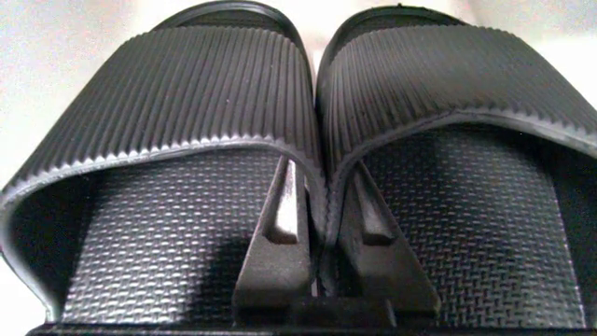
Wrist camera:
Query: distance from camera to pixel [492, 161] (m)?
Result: 0.13m
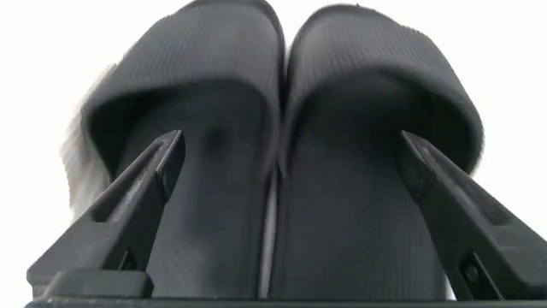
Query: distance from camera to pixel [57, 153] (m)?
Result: 0.19m
